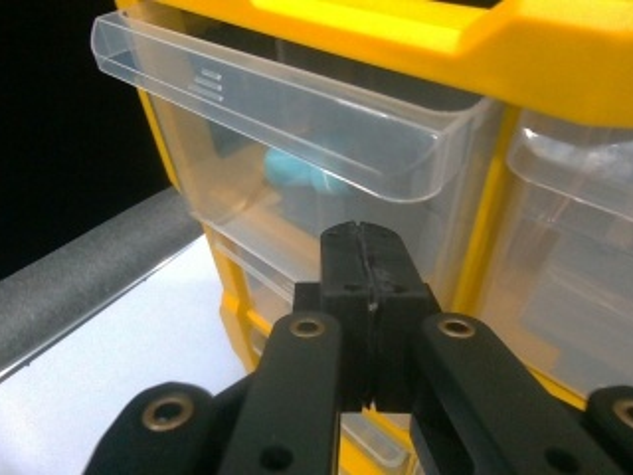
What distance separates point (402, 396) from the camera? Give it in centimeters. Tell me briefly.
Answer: From the lens, point (402, 396) is about 8.3 cm away.
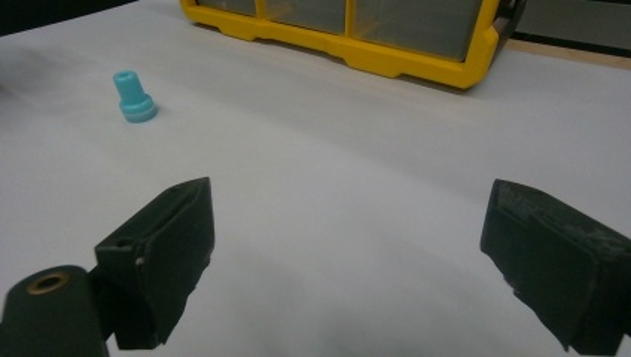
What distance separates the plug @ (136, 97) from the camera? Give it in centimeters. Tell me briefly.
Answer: From the lens, the plug @ (136, 97) is about 26.1 cm away.
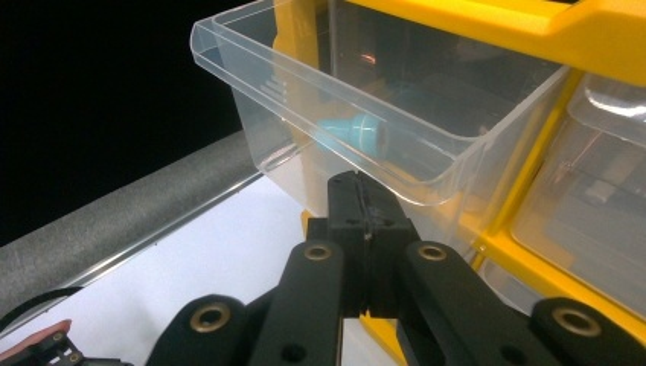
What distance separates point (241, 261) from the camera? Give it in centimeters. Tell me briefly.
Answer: From the lens, point (241, 261) is about 39.0 cm away.
